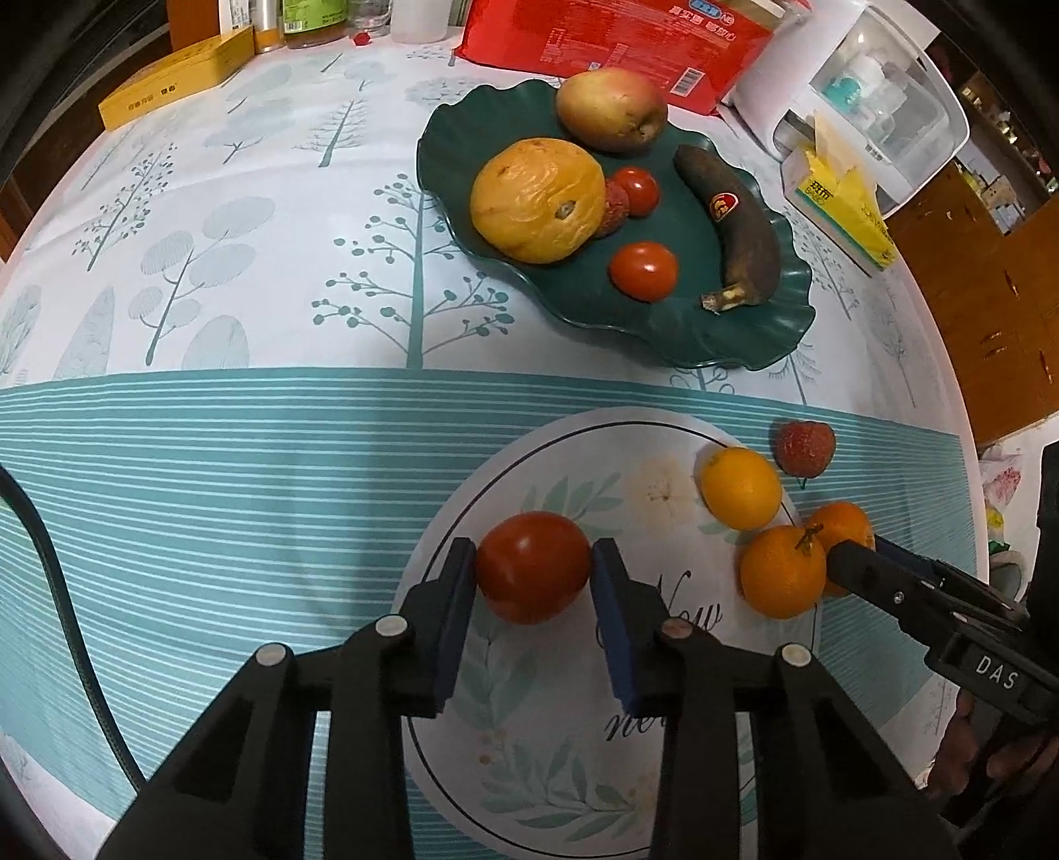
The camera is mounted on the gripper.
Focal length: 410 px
- If you stretched a string from the green plate @ (762, 344) straight to the wrinkled orange @ (538, 200), how long would it be?
- 0.13 m
- 0.015 m: is the tomato wider than that? (Y/N)
- Y
- How far into the scene is the wrinkled orange, counting from the camera?
- 0.13 m
